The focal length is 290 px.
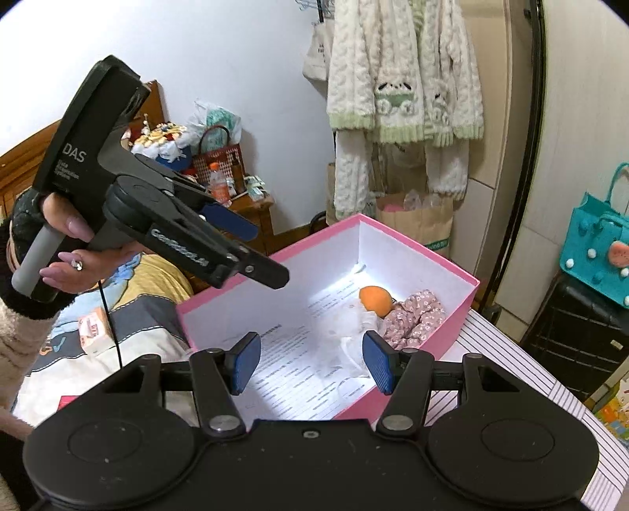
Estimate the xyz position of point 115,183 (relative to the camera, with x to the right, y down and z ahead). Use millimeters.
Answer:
(-99, -45, 120)

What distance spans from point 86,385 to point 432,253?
32.19 inches

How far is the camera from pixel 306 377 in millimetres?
333

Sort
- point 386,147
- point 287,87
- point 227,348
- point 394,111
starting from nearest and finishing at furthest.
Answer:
point 227,348
point 394,111
point 287,87
point 386,147

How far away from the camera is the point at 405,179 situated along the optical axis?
129.3 cm

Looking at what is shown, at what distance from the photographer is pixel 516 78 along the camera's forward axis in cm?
64.3

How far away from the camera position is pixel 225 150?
1089 millimetres

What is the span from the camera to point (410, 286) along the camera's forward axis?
38.1 centimetres

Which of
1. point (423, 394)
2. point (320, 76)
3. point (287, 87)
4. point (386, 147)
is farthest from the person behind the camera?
point (386, 147)

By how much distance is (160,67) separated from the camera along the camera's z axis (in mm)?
833

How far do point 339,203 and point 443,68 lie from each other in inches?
23.20

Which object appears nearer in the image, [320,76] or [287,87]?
[320,76]

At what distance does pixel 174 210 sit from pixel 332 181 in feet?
4.23

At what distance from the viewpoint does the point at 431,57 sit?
2.139 ft

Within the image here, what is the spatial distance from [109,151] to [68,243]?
0.216 ft

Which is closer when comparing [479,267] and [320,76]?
[320,76]

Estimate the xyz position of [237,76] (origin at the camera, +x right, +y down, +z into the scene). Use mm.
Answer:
(-307, -821, 1004)

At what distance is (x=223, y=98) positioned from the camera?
1038 mm

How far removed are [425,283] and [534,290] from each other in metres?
0.82

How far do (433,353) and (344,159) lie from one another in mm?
713

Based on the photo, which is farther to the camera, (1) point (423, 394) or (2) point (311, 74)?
(2) point (311, 74)

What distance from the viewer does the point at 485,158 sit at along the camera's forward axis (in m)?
0.90

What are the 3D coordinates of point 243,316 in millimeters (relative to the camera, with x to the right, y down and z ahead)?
(-83, 55, 360)
